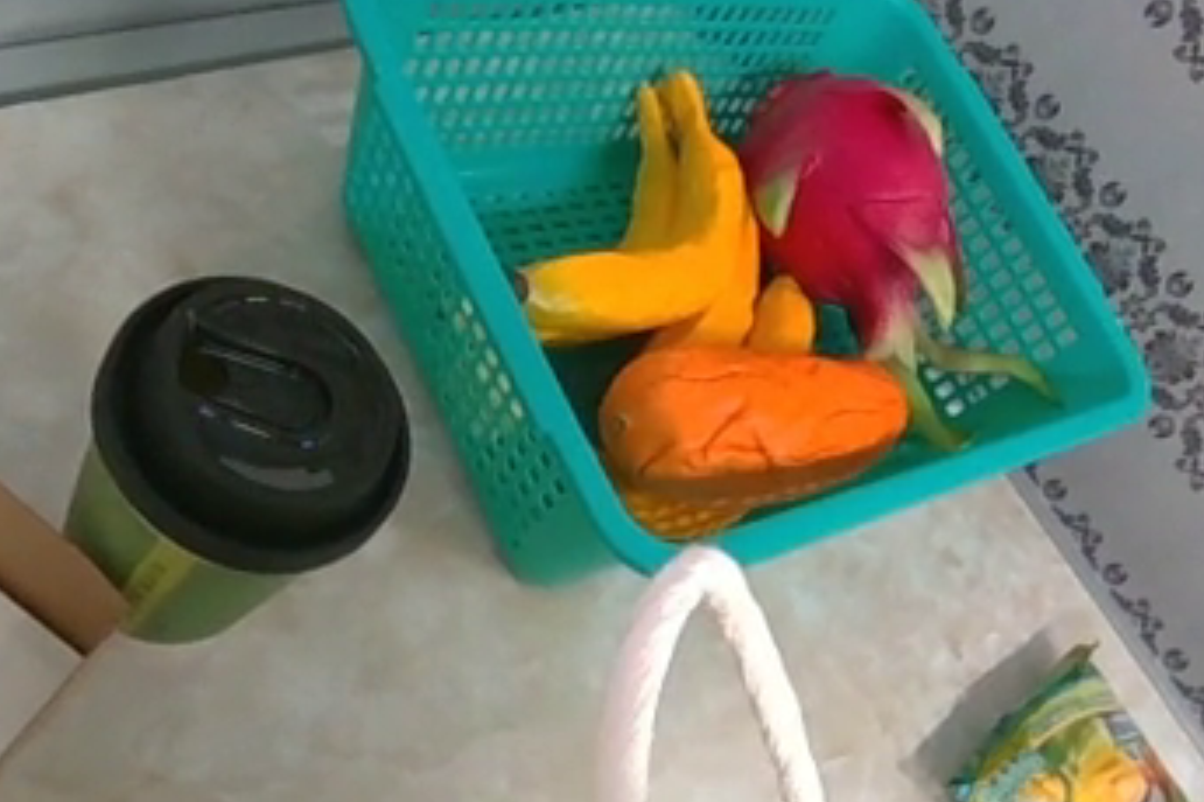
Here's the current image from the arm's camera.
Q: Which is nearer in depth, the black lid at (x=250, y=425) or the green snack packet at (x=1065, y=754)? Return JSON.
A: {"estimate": "black lid"}
